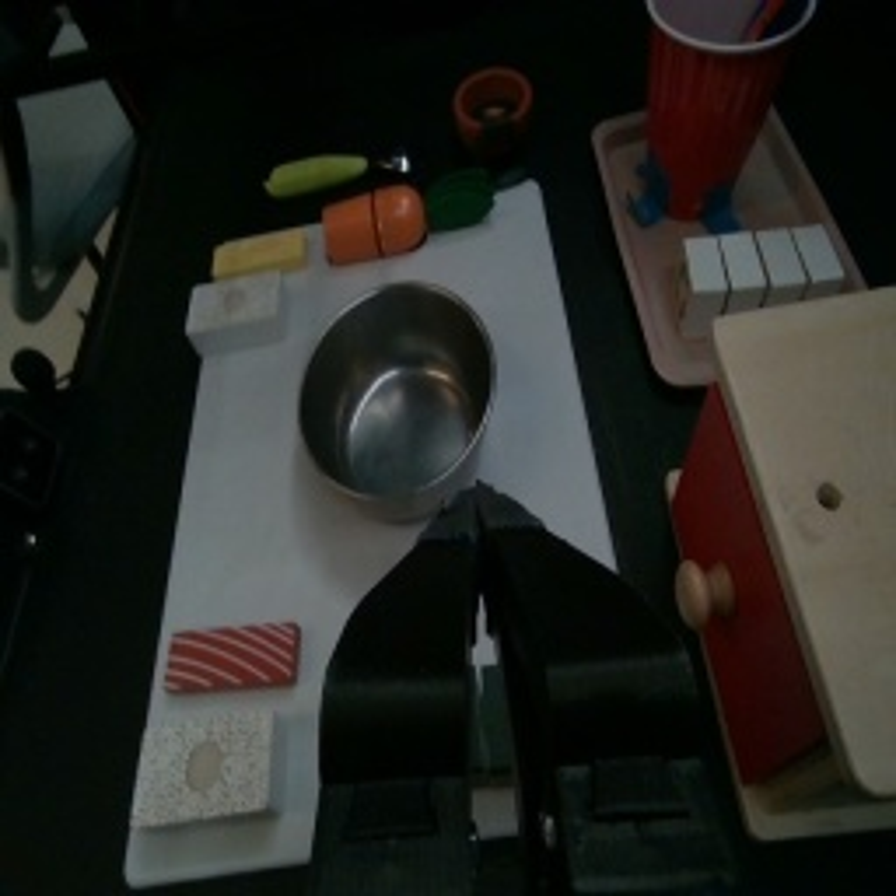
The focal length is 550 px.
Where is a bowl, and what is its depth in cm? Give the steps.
Position in the image: (397, 393)
Opposite edges: (307, 376), (483, 421)
Apparent size = √((483 - 307)² + (421 - 376)²) = 182 px
Physical size ≈ 11.2 cm
Distance from the camera = focal length · physical size / apparent size = 550 · 11.2 / 182 = 33.8 cm
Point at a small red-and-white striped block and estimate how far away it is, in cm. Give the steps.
Position in the image: (229, 659)
Opposite edges: (168, 662), (300, 653)
Apparent size = √((300 - 168)² + (662 - 653)²) = 132 px
Physical size ≈ 7.5 cm
Distance from the camera = focal length · physical size / apparent size = 550 · 7.5 / 132 = 31.2 cm
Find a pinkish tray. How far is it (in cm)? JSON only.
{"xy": [775, 187], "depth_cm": 41.9}
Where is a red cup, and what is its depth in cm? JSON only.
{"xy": [715, 71], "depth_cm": 33.0}
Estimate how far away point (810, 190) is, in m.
0.40
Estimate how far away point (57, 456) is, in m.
0.39
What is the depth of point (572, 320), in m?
0.39
